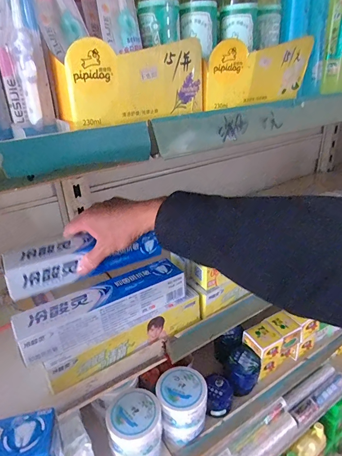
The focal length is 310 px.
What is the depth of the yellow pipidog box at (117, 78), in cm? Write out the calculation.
Edges: (55, 87), (202, 68)
Physical size ≈ 16.1 cm
Apparent size = √((202 − 55)² + (87 − 68)²) = 148 px
Depth = focal length × physical size ÷ apparent size = 310 × 16.1 ÷ 148 = 33.7 cm
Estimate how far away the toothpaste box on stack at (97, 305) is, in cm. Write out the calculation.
Edges: (17, 345), (184, 280)
Physical size ≈ 24.5 cm
Apparent size = √((184 − 17)² + (345 − 280)²) = 179 px
Depth = focal length × physical size ÷ apparent size = 310 × 24.5 ÷ 179 = 42.4 cm
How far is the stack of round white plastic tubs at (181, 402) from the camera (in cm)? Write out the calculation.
Edges: (174, 367), (188, 443)
Physical size ≈ 15.2 cm
Apparent size = √((188 − 174)² + (443 − 367)²) = 77 px
Depth = focal length × physical size ÷ apparent size = 310 × 15.2 ÷ 77 = 61.2 cm
